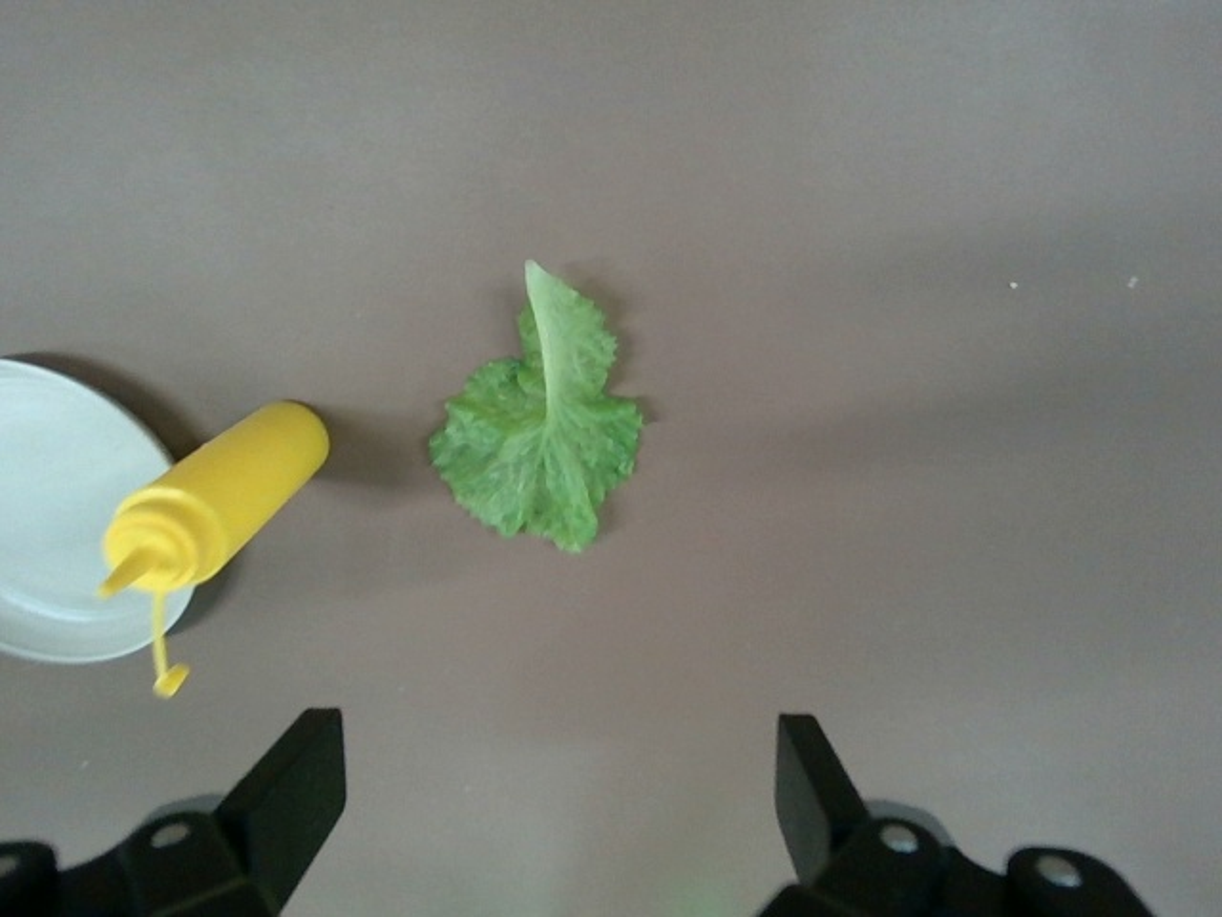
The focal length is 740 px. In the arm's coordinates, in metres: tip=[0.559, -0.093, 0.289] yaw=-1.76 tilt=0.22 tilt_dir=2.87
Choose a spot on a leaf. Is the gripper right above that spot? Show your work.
Leaf: at (531, 447)
Going straight down, the gripper lands at: (599, 413)
Error right in the image ~ -0.039 m
Error up in the image ~ -0.021 m
Image right, in the arm's axes = (cos(yaw), sin(yaw)) = (cos(-1.76), sin(-1.76)) = (-0.188, -0.982)
Image up, in the arm's axes = (-sin(yaw), cos(yaw)) = (0.982, -0.188)
Move = error right * image right + error up * image up = -0.039 * (-0.188, -0.982) + (-0.021) * (0.982, -0.188) = (-0.013, 0.042) m
Goal = tip + move = (0.559, -0.093) + (-0.013, 0.042) = (0.546, -0.051) m
Length of the move = sqrt((-0.013)**2 + 0.042**2) = 0.044 m
Lined up (within 0.02 m)? 0.044 >= 0.02, so no
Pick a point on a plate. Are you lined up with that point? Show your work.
Plate: at (79, 453)
Going straight down, the gripper lands at: (599, 413)
Error right in the image ~ -0.314 m
Error up in the image ~ -0.028 m
Image right, in the arm's axes = (cos(yaw), sin(yaw)) = (cos(-1.76), sin(-1.76)) = (-0.188, -0.982)
Image up, in the arm's axes = (-sin(yaw), cos(yaw)) = (0.982, -0.188)
Move = error right * image right + error up * image up = -0.314 * (-0.188, -0.982) + (-0.028) * (0.982, -0.188) = (0.032, 0.314) m
Goal = tip + move = (0.559, -0.093) + (0.032, 0.314) = (0.591, 0.221) m
Length of the move = sqrt(0.032**2 + 0.314**2) = 0.316 m
Lined up (within 0.02 m)? 0.316 >= 0.02, so no
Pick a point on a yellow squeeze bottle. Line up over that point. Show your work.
Yellow squeeze bottle: at (184, 524)
Going straight down, the gripper lands at: (599, 413)
Error right in the image ~ -0.167 m
Error up in the image ~ -0.012 m
Image right, in the arm's axes = (cos(yaw), sin(yaw)) = (cos(-1.76), sin(-1.76)) = (-0.188, -0.982)
Image up, in the arm's axes = (-sin(yaw), cos(yaw)) = (0.982, -0.188)
Move = error right * image right + error up * image up = -0.167 * (-0.188, -0.982) + (-0.012) * (0.982, -0.188) = (0.020, 0.166) m
Goal = tip + move = (0.559, -0.093) + (0.020, 0.166) = (0.579, 0.073) m
Length of the move = sqrt(0.020**2 + 0.166**2) = 0.167 m
Lined up before moving (within 0.02 m)? 0.167 >= 0.02, so no
